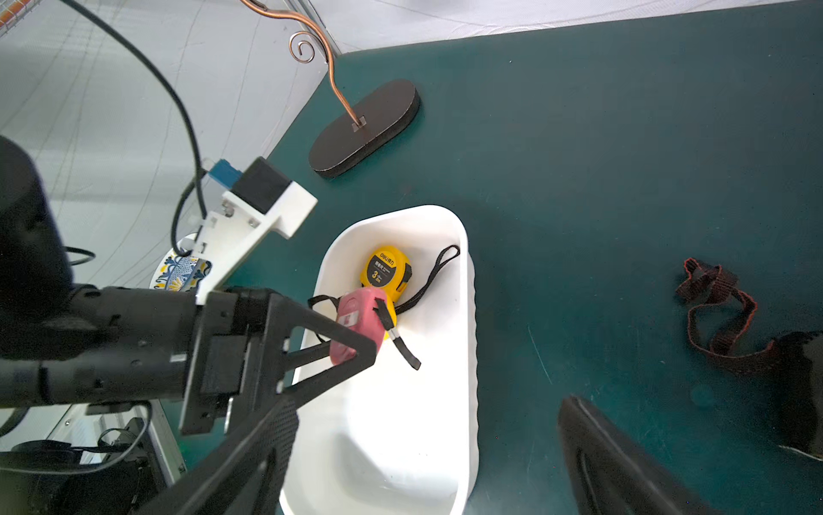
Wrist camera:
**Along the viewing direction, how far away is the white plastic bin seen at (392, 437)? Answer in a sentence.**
I'd estimate 26.9 centimeters.

